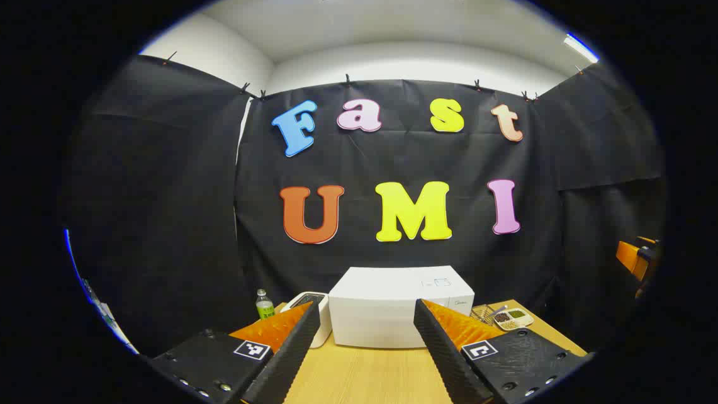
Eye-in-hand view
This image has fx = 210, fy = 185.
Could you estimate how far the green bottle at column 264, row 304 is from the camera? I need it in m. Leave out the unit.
0.504

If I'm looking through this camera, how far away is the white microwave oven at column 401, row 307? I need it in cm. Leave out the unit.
43.9

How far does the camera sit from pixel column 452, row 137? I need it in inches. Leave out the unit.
34.8

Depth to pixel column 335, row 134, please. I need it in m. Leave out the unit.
0.949

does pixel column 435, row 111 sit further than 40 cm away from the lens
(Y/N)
Y

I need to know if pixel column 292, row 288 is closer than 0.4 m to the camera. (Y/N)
N

